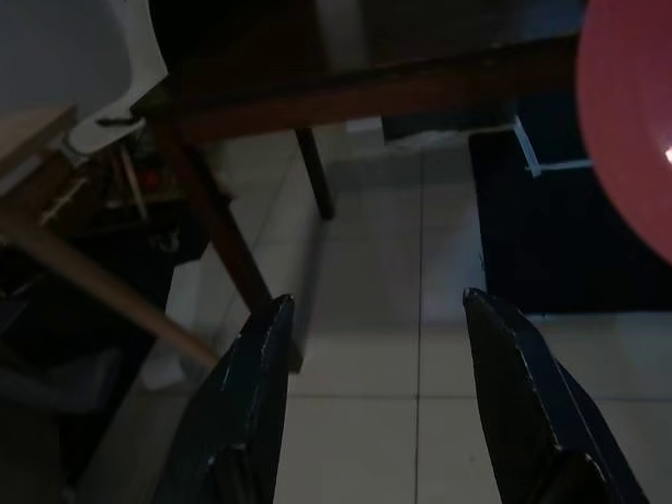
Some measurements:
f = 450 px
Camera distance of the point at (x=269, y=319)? About 3.6 inches.
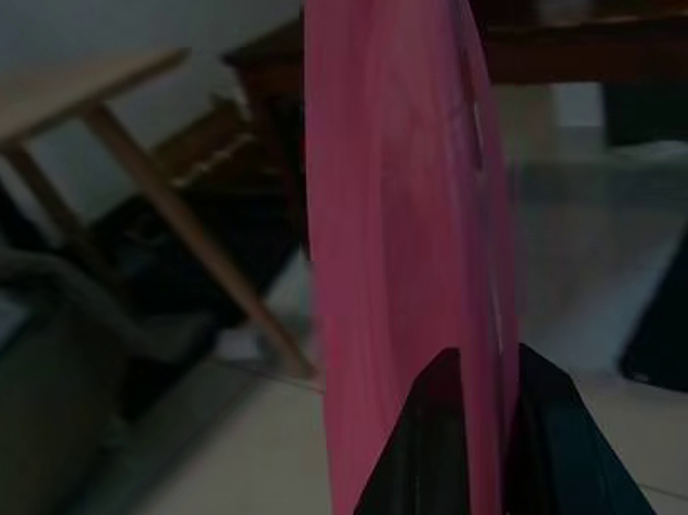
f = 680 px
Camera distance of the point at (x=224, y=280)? About 48.5 inches.
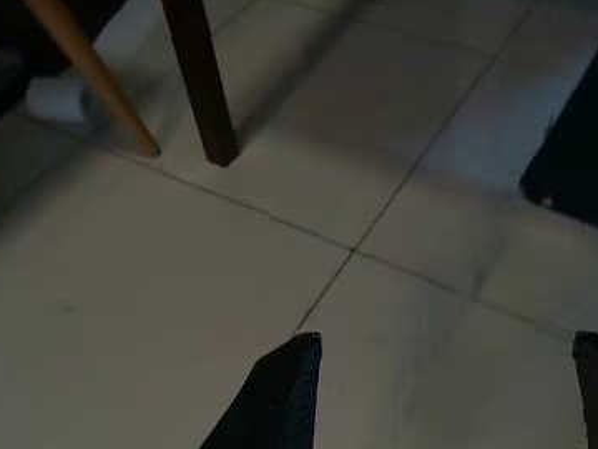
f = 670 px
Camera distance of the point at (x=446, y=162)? About 40.9 inches.
